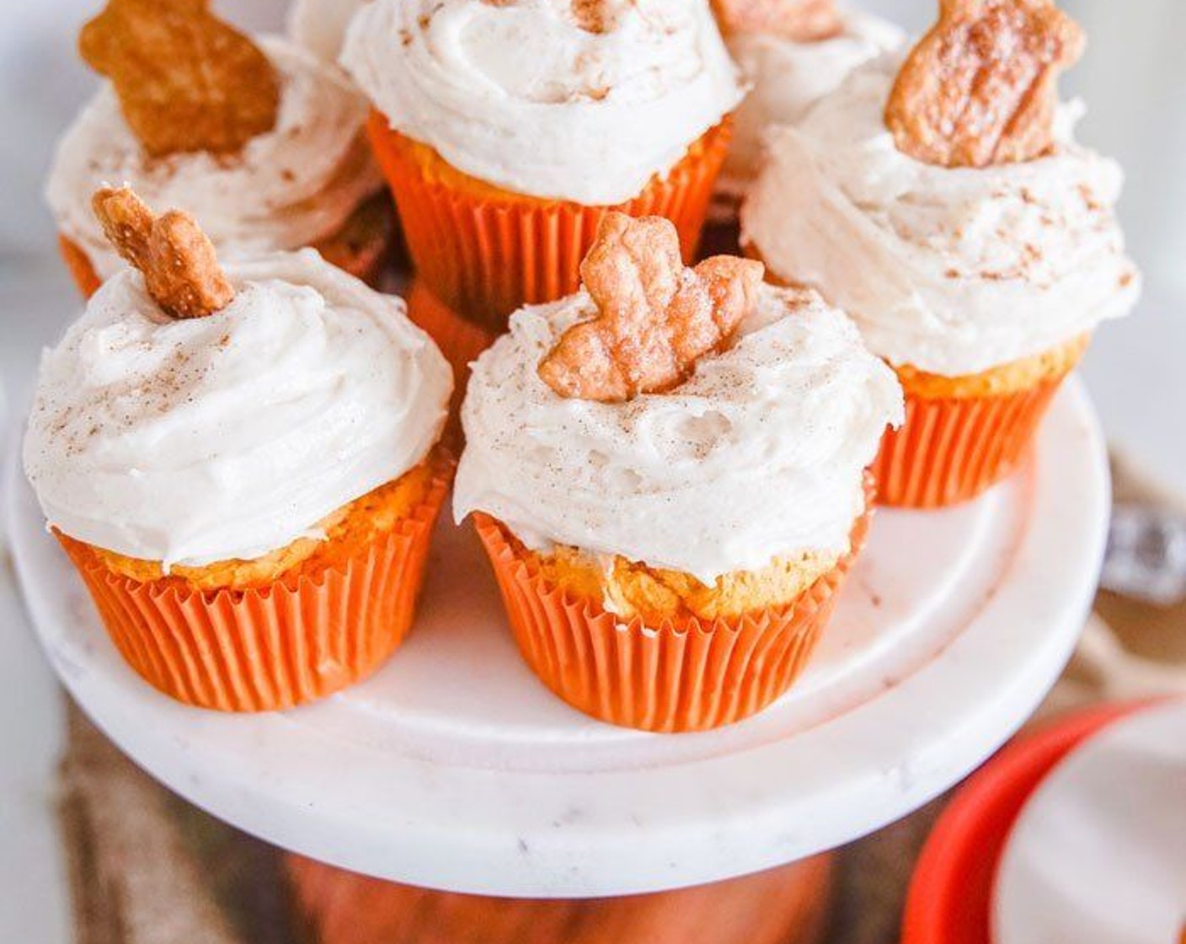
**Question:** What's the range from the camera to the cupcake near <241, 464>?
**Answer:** The camera is 35.4 centimetres from the cupcake near <241, 464>.

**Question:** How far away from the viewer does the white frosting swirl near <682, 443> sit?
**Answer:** It's 35.2 centimetres away.

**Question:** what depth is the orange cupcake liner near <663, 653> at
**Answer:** 37.2 centimetres, roughly.

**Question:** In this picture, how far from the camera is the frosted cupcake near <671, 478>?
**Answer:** Around 34.8 centimetres.

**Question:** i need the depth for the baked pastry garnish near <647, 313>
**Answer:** 35.8 centimetres, roughly.

